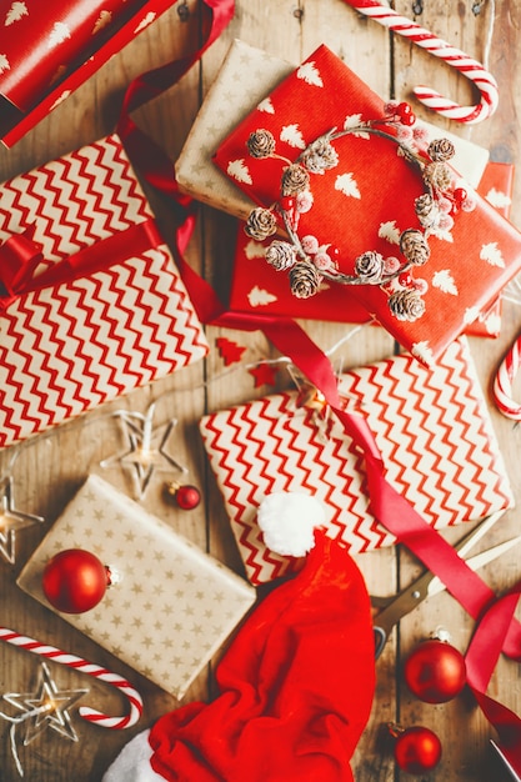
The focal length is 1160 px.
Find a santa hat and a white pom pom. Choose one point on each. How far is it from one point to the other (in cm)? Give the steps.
Santa hat: at (276, 690), depth ≈ 105.5 cm
White pom pom: at (290, 522), depth ≈ 101.9 cm
Gap in the image plane ≈ 15.7 cm
Depth gap = 105.5 - 101.9 = 3.6 cm
Straight-line distance = √(gap in the image plane² + depth gap²) = √(15.7² + 3.6²) = 16.1 cm
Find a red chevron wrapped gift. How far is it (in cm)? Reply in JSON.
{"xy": [332, 467], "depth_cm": 106.5}
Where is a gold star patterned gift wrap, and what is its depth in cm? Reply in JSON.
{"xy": [148, 590], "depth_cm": 104.6}
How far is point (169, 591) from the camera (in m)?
1.04
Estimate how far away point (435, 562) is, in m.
1.07
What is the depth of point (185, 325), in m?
1.04
